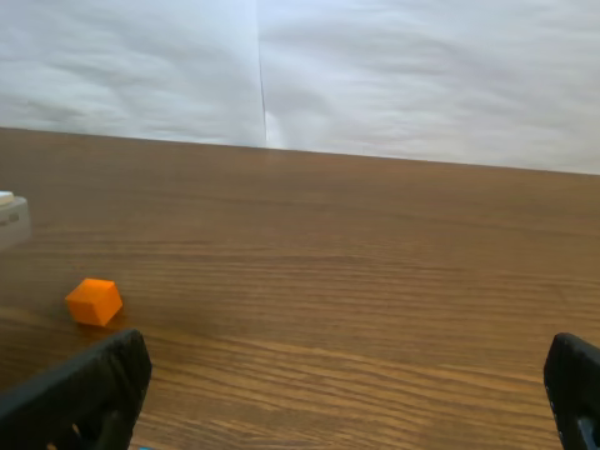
How wide is the orange cube from the gripper's point of view? Report lengths in inches. Digits only. -> 1.6
